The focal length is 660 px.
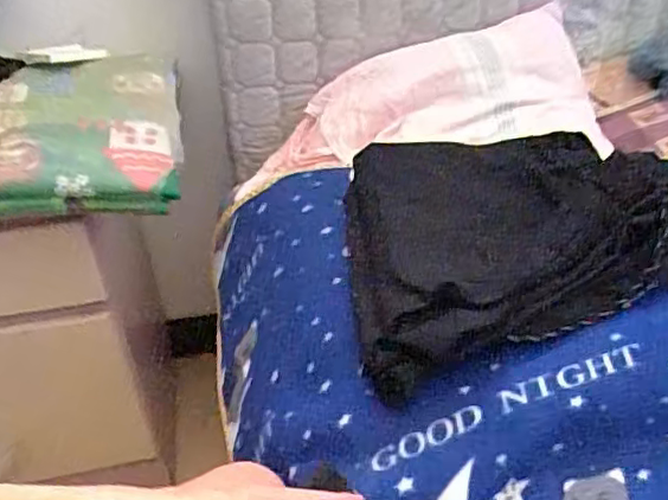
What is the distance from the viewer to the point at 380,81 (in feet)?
3.59

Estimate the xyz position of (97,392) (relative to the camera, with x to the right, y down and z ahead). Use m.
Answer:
(-0.393, 0.240, 1.132)

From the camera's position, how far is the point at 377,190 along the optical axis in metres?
0.83

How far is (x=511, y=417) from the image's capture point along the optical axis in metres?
0.55

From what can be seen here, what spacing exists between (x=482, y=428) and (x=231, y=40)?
0.82 meters

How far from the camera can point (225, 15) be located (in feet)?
3.69

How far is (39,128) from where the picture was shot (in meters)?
0.89

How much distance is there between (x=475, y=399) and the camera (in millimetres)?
560

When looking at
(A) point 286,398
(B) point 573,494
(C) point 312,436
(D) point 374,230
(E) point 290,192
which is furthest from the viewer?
(E) point 290,192

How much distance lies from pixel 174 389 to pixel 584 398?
1157 millimetres

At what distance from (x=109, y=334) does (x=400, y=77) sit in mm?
638

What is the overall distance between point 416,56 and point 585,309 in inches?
25.27

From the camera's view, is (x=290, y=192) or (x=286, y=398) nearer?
(x=286, y=398)

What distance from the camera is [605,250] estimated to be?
1.960ft

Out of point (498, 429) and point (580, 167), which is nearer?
point (498, 429)

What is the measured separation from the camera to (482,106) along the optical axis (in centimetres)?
104.9

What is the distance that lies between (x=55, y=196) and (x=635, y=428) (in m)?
0.69

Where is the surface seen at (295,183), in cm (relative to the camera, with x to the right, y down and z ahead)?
(-5.2, -9.1, 92.6)

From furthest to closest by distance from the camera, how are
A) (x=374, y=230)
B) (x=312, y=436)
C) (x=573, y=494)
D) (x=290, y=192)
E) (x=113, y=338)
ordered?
(x=113, y=338)
(x=290, y=192)
(x=374, y=230)
(x=312, y=436)
(x=573, y=494)

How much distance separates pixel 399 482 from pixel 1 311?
2.207 feet

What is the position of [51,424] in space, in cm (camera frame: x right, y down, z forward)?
(-46.3, 28.9, 111.6)

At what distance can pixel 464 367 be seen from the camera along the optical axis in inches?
22.72
